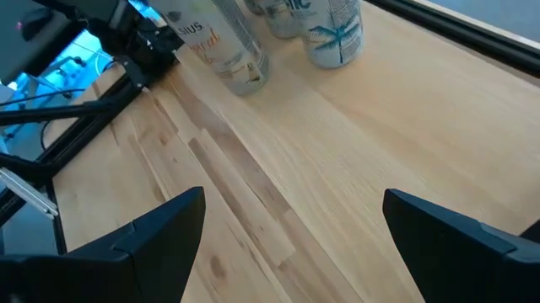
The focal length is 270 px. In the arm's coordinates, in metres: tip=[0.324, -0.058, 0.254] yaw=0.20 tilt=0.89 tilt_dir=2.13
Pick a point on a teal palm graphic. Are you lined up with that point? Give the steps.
Teal palm graphic: at (335, 34)
Spot straight below the gripper: (352, 237)
Offset right in the image ≈ 0.013 m (measured parallel to the ground, though from here the point appears left of the landing spot)
Offset up in the image ≈ 0.156 m
Image right, in the arm's axes = (cos(yaw), sin(yaw)) = (cos(0.20), sin(0.20)) = (0.980, 0.199)
Image up, in the arm's axes = (-sin(yaw), cos(yaw)) = (-0.199, 0.980)
Move = offset right · image right + offset up · image up = 0.013 · (0.980, 0.199) + 0.156 · (-0.199, 0.980) = (-0.018, 0.155) m
Target = tip + move = (0.324, -0.058) + (-0.018, 0.155) = (0.306, 0.097) m
Distance to move = √((-0.018)² + 0.155²) = 0.156 m
Lined up (within 0.02 m)? 0.156 ≥ 0.02, so no
